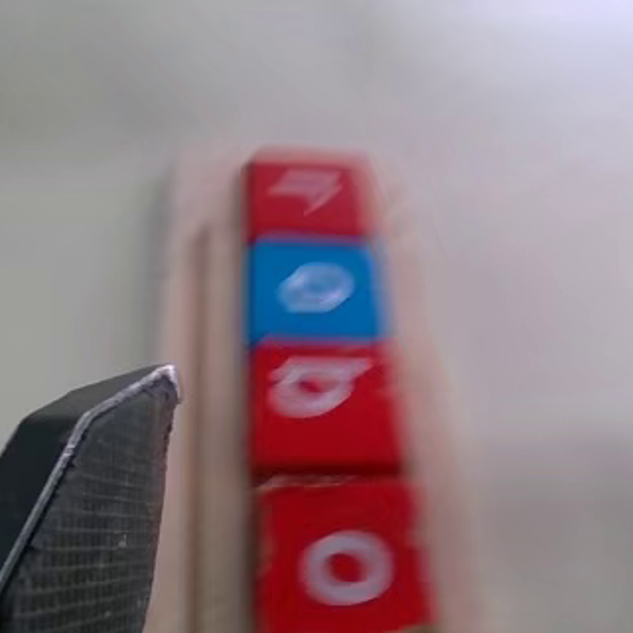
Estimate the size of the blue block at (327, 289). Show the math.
Real size ≈ 3.1 cm
Edge pixels: (249, 293), (375, 288)
Size in the image = √((375 − 249)² + (293 − 288)²) = 126 px
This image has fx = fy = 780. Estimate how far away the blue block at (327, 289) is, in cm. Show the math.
Distance = focal length × real size / size in the image = 780 × 3.1 / 126 = 19.2 cm
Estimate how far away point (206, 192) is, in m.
0.214
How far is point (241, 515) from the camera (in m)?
0.154
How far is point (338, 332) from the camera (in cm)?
18.1
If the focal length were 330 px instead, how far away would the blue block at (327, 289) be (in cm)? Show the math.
Distance = focal length × real size / size in the image = 330 × 3.1 / 126 = 8.1 cm
